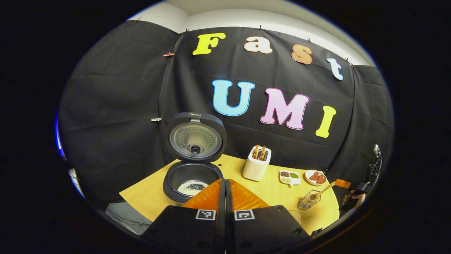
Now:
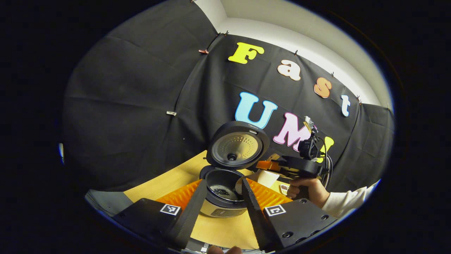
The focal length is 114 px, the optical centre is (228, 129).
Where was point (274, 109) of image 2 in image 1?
[252, 88]
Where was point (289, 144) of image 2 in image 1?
[280, 123]
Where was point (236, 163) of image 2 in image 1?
[204, 155]
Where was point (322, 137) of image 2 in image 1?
[320, 107]
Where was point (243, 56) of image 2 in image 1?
[206, 46]
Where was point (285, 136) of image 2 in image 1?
[274, 114]
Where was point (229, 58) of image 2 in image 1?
[193, 52]
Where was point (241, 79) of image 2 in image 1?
[210, 68]
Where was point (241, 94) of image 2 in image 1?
[213, 82]
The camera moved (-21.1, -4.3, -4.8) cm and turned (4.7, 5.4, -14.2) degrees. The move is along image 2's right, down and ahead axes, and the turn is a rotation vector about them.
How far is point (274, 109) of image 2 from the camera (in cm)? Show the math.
Same point in image 1: (252, 88)
Lens distortion: too large to triangulate
Depth ≈ 88.1 cm
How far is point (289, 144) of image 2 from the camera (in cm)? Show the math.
Same point in image 1: (280, 123)
Lens distortion: too large to triangulate
Depth ≈ 87.4 cm
